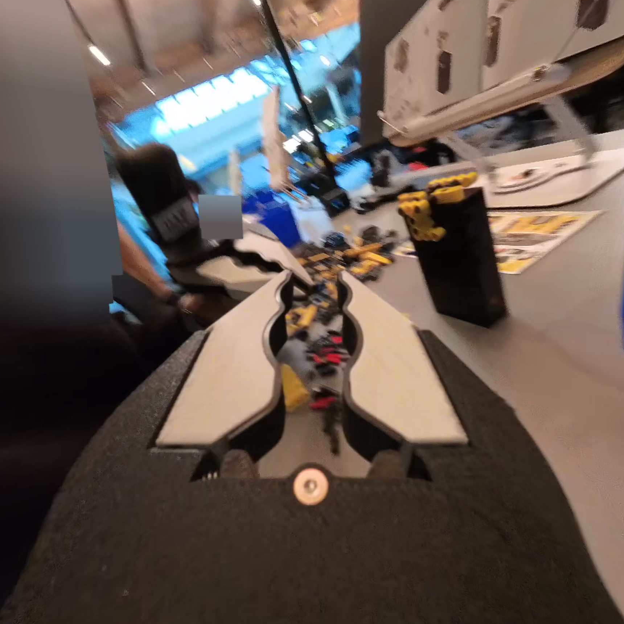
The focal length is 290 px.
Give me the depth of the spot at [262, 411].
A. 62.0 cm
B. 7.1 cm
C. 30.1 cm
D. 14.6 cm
B.
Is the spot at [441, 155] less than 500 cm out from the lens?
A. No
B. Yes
B.
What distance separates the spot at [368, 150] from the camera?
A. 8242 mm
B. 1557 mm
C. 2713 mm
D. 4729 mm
C.
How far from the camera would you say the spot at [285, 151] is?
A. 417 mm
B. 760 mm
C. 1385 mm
C.
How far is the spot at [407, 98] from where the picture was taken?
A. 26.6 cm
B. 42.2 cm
B.
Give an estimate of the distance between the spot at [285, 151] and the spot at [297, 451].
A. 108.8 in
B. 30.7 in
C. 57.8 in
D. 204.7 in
C.
